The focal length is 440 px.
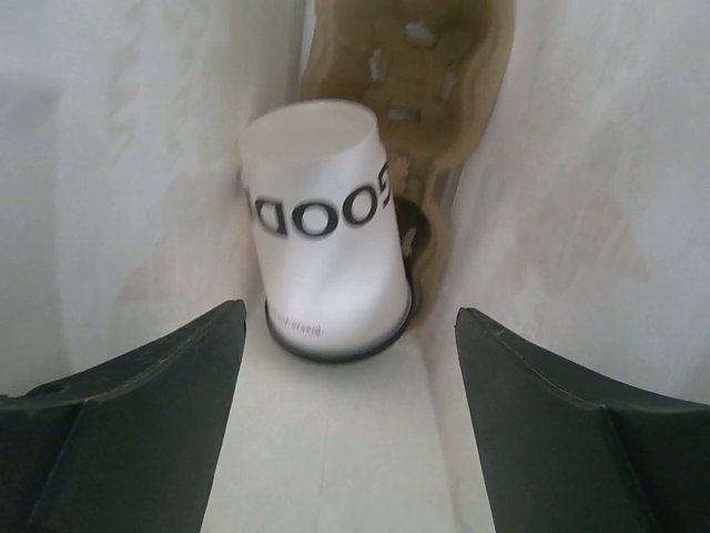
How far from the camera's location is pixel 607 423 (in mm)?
60

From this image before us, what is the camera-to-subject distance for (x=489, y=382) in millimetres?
112

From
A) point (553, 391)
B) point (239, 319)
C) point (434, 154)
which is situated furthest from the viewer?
point (434, 154)

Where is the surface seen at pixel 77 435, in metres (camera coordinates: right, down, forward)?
(-0.040, 0.024, 0.061)

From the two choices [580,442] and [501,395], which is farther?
[501,395]

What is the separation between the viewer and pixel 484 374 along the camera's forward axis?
0.116 metres

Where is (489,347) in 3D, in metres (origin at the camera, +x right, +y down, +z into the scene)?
(0.034, 0.021, 0.112)

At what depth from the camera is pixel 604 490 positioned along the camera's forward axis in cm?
6.3

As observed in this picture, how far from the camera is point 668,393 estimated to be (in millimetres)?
111

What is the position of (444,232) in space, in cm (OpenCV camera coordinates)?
(5.1, -1.9, 25.4)

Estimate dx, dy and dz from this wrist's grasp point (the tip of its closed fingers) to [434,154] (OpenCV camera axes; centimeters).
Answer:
(4.6, -7.9, 9.0)

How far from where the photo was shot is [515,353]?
98 mm

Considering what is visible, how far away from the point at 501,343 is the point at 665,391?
1.87 inches

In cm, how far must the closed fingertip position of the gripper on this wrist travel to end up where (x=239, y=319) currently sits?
3.6

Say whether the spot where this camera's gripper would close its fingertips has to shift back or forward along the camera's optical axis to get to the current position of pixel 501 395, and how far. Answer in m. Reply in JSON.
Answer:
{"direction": "back", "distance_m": 0.047}

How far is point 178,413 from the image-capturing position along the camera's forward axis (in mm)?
95

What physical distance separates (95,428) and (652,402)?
8.6cm

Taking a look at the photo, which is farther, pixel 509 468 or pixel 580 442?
pixel 509 468

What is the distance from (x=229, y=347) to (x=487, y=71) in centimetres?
17.2

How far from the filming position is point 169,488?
91mm

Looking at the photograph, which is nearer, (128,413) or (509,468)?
(128,413)

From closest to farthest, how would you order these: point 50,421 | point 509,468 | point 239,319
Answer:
point 50,421, point 509,468, point 239,319

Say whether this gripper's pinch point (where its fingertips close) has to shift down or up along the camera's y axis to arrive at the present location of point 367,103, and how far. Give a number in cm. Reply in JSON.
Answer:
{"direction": "up", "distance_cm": 11.3}

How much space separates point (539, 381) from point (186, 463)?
80mm

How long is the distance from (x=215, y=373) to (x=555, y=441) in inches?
3.40

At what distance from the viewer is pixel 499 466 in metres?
0.104

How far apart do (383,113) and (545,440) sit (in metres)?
0.215
